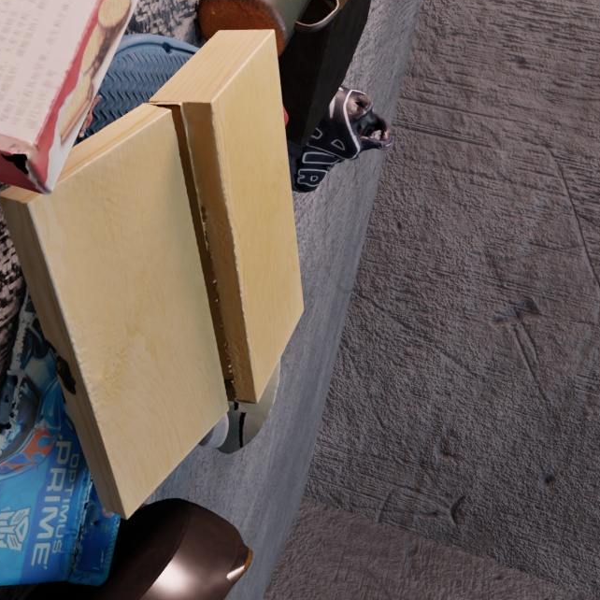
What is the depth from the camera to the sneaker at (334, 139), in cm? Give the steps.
Edges: (291, 181), (389, 124)
Actual size parallel to the image plane: about 15.4 cm
Size in the image = sqrt((389 - 291)^2 + (181 - 124)^2) = 113 px
Focal length: about 860 px
Depth = focal length * actual size / size in the image = 860 * 15.4 / 113 = 117.2 cm
